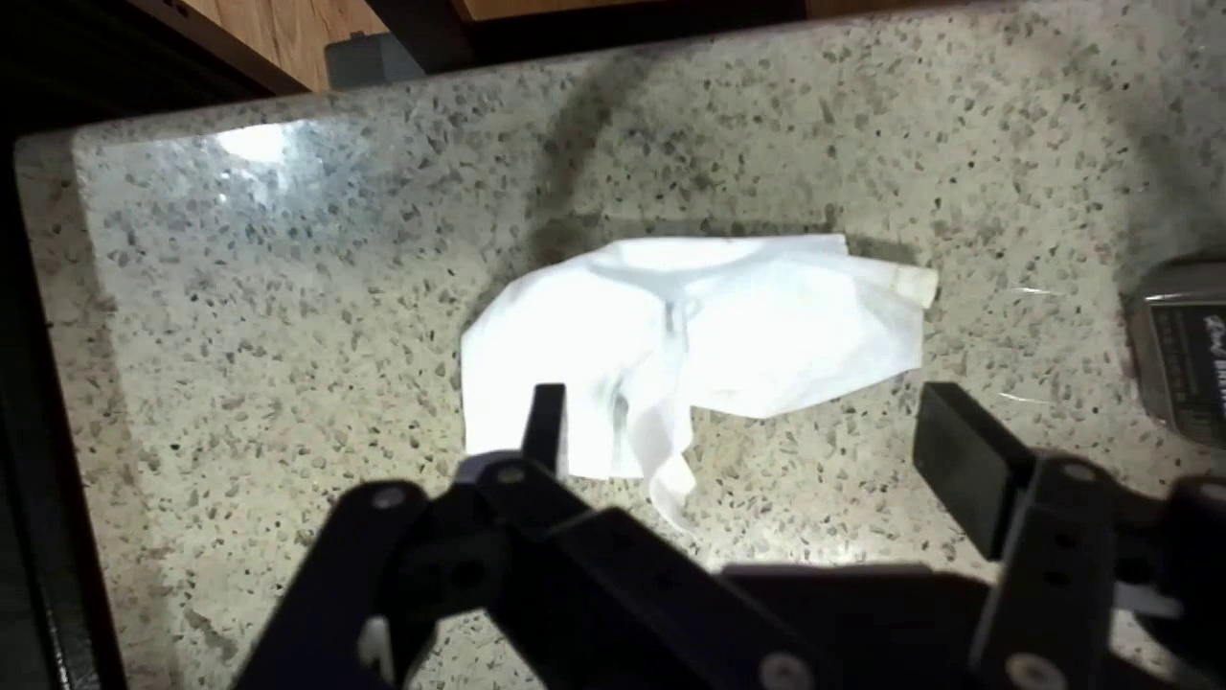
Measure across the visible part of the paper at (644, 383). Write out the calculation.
Actual size ≈ 14.0 cm
Opposite edges: (462, 387), (881, 380)
Size in the image = √((881 - 462)² + (387 - 380)²) = 419 px
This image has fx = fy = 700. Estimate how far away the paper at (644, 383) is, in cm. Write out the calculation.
Depth = focal length × actual size / size in the image = 700 × 14.0 / 419 = 23.4 cm
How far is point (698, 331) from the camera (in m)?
0.227
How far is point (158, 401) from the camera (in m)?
0.233
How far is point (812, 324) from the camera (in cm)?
22.7
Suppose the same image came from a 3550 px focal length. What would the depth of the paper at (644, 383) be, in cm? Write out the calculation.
Depth = focal length × actual size / size in the image = 3550 × 14.0 / 419 = 118.6 cm
